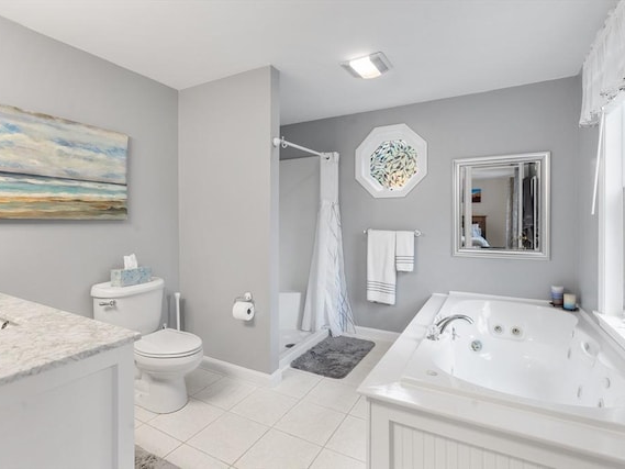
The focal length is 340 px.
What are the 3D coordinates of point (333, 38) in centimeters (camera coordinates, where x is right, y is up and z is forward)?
(12, 115, 198)

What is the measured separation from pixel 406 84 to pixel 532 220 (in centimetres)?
144

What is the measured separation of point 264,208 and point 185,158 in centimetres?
88

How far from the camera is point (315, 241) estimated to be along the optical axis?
10.6 ft

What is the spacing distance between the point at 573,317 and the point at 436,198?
1294 millimetres

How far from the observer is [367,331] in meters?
3.30

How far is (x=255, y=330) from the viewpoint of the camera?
7.83ft

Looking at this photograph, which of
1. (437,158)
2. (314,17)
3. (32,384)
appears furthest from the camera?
(437,158)

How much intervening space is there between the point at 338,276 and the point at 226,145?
1575 millimetres

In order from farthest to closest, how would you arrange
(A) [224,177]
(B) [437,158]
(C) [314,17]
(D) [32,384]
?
(B) [437,158] → (A) [224,177] → (C) [314,17] → (D) [32,384]

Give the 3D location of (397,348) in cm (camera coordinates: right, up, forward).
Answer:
(44, -59, 176)

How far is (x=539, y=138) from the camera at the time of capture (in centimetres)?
265

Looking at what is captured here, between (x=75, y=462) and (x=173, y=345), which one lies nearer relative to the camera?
(x=75, y=462)

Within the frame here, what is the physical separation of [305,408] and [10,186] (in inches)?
82.3

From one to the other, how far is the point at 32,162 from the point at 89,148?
1.09ft

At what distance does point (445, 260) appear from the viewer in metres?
2.98

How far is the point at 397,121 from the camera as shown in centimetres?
313

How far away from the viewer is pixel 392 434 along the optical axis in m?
1.23

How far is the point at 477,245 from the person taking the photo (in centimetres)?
287

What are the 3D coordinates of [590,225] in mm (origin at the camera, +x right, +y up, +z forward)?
(1777, 56, 2220)

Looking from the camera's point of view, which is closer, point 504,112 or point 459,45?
point 459,45

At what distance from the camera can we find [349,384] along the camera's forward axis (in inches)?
94.3
